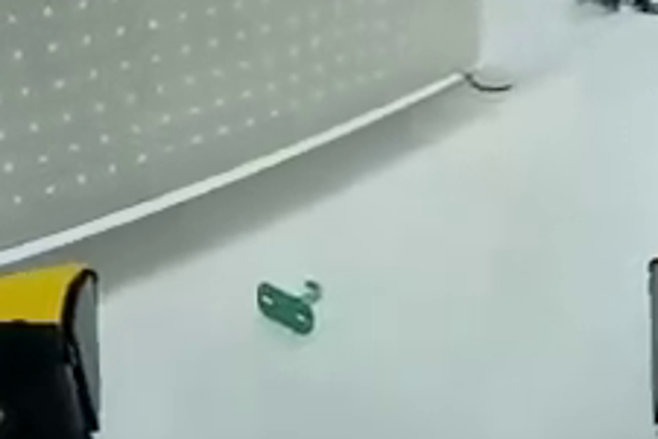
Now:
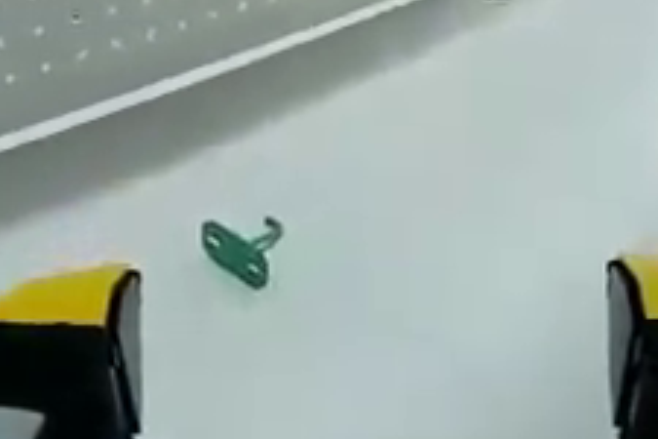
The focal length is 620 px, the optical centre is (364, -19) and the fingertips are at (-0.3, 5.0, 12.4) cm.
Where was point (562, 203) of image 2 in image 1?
[574, 258]
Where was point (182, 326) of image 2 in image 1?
[239, 375]
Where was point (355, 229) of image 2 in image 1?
[385, 288]
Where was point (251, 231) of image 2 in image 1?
[298, 291]
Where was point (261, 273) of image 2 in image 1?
[309, 323]
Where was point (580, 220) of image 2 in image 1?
[589, 272]
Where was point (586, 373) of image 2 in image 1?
[613, 404]
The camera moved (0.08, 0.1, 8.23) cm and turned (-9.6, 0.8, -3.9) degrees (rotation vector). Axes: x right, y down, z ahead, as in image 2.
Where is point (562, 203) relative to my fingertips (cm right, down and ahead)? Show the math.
Match in image 1: (574, 258)
Lens distortion: too large to triangulate
Estimated depth ~ 33.5 cm
Right of the camera ~ 11.7 cm
Down from the camera ~ 13.0 cm
From the fingertips = (right, down, depth) - fingertips = (11.7, 13.0, 33.5) - (-0.3, 5.0, 12.4) = (12.0, 8.0, 21.1) cm
If I closed now, would that point be between the fingertips? no
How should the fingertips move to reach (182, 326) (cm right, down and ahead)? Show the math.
Match in image 1: (239, 375)
Lens distortion: too large to triangulate
Estimated depth ~ 24.5 cm
Right of the camera ~ -8.4 cm
Down from the camera ~ 15.9 cm
From the fingertips = (right, down, depth) - fingertips = (-8.4, 15.9, 24.5) - (-0.3, 5.0, 12.4) = (-8.1, 10.9, 12.1) cm
If I closed now, would that point be between the fingertips? no
